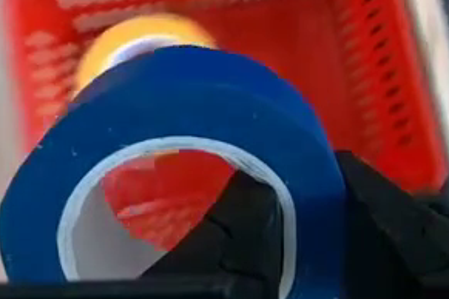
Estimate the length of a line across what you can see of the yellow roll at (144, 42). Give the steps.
Real size ≈ 5.3 cm
Opposite edges: (79, 64), (197, 25)
Apparent size = √((197 - 79)² + (64 - 25)²) = 124 px
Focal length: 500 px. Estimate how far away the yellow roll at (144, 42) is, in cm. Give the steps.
Depth = focal length × real size / apparent size = 500 × 5.3 / 124 = 21.4 cm
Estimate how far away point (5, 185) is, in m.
0.23
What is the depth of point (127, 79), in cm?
8.3
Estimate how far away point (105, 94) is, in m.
0.08
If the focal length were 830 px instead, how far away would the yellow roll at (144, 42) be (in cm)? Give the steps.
Depth = focal length × real size / apparent size = 830 × 5.3 / 124 = 35.5 cm
